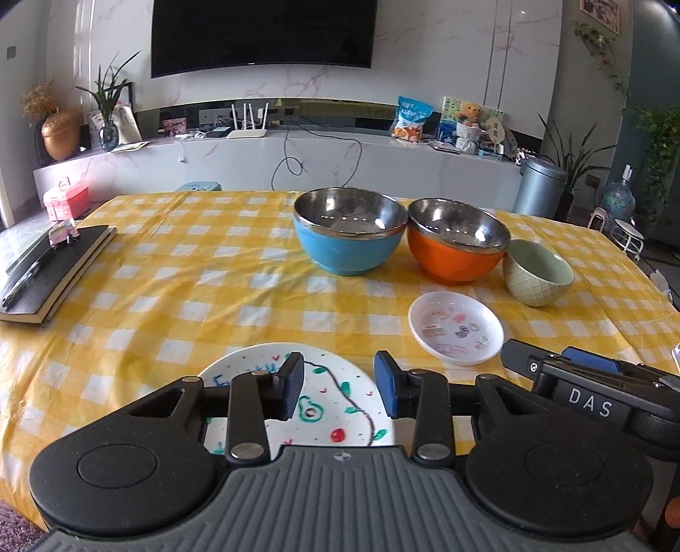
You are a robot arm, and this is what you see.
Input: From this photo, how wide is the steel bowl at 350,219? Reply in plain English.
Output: About 10.8 centimetres across.
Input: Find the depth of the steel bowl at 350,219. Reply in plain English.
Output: 37.3 centimetres or so.
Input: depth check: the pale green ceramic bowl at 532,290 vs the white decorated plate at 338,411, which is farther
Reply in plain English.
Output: The pale green ceramic bowl is deeper.
